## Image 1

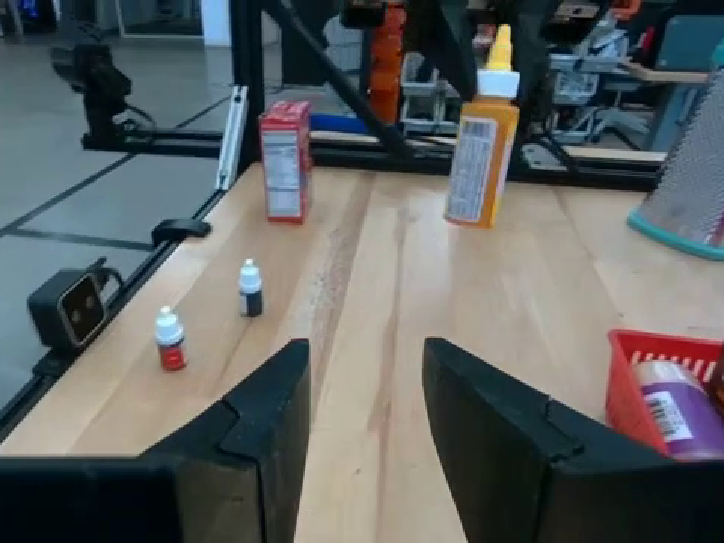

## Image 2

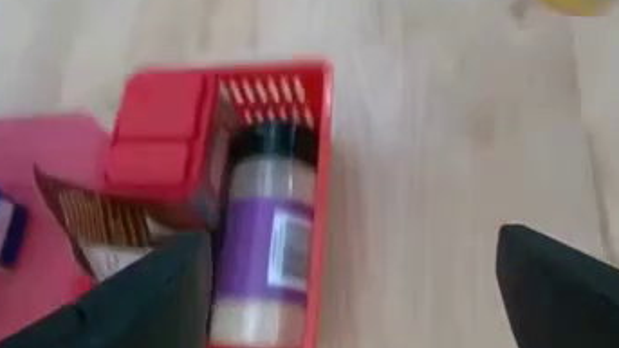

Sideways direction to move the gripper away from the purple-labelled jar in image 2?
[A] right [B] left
A
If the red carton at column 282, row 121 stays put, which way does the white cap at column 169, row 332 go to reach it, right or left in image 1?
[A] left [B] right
B
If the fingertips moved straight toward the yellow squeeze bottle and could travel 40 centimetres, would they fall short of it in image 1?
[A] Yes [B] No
B
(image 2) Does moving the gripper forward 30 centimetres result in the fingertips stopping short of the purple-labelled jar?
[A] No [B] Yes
A
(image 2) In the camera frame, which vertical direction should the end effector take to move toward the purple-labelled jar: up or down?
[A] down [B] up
A
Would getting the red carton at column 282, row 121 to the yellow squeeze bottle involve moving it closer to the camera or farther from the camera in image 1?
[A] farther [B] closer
B
